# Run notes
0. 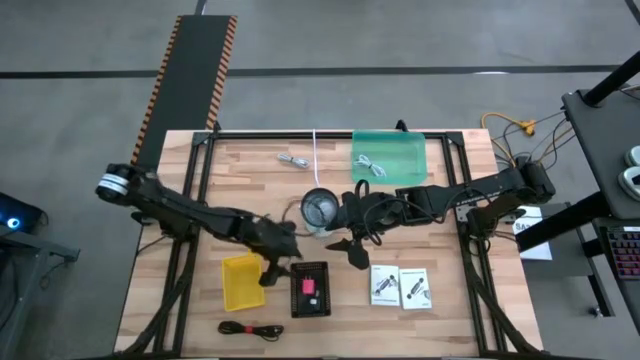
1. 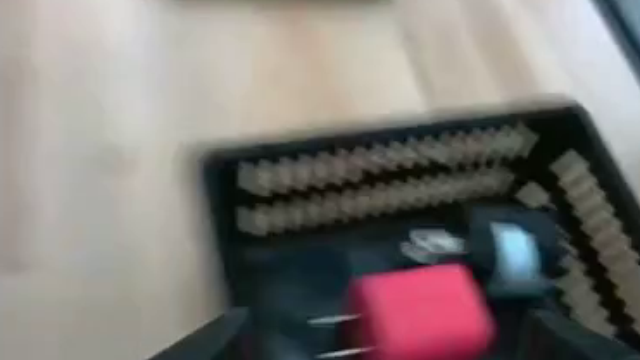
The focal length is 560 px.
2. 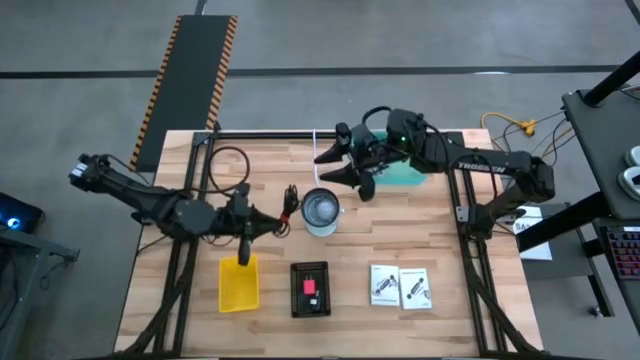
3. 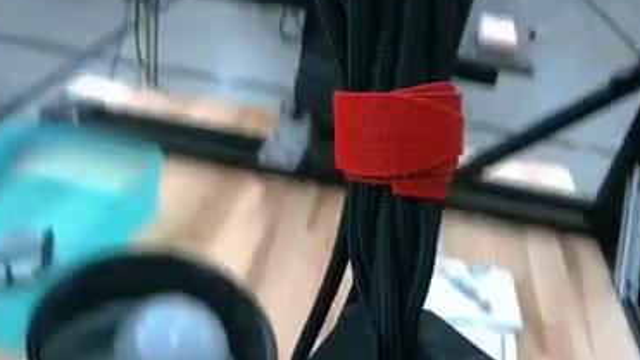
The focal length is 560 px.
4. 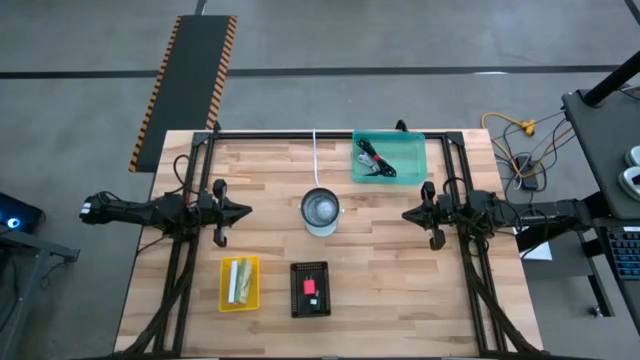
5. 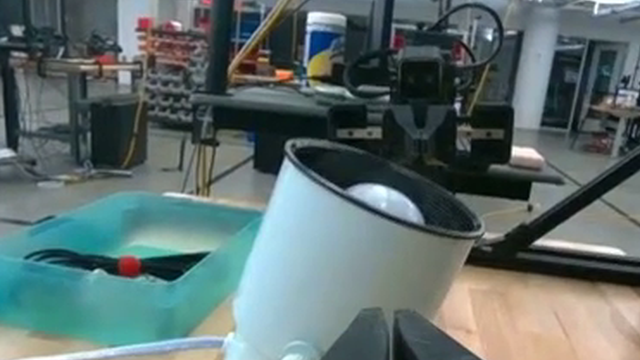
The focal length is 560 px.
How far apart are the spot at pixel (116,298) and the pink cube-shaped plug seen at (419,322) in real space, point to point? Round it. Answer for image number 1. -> Roughly 11 cm.
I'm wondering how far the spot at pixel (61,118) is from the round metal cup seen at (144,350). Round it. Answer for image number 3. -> Roughly 58 cm.
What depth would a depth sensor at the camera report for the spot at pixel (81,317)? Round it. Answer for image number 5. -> Roughly 42 cm.
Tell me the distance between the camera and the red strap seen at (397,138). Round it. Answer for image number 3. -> Roughly 9 cm.
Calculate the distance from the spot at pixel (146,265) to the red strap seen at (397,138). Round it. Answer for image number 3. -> Roughly 22 cm.
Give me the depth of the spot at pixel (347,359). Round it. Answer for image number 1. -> Roughly 20 cm.
